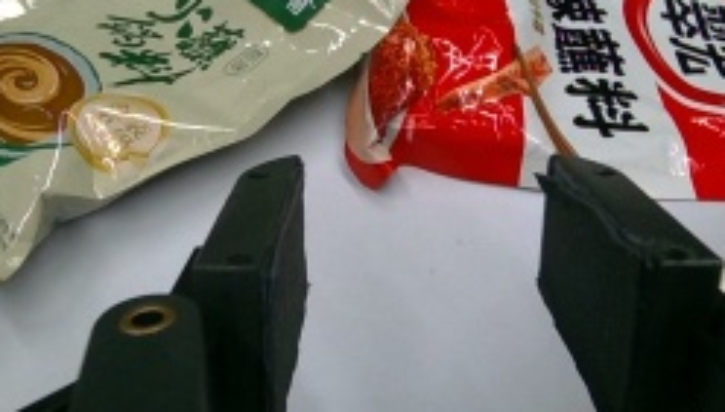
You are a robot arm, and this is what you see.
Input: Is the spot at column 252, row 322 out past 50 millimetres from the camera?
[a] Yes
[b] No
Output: [a]
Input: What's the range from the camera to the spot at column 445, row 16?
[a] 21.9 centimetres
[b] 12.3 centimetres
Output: [a]
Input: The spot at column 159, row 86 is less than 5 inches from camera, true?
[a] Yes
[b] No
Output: [b]
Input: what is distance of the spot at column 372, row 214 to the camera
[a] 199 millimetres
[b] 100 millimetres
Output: [a]
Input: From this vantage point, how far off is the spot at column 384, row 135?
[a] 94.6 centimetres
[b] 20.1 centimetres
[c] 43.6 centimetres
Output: [b]
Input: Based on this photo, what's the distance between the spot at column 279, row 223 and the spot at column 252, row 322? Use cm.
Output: 1.5 centimetres.
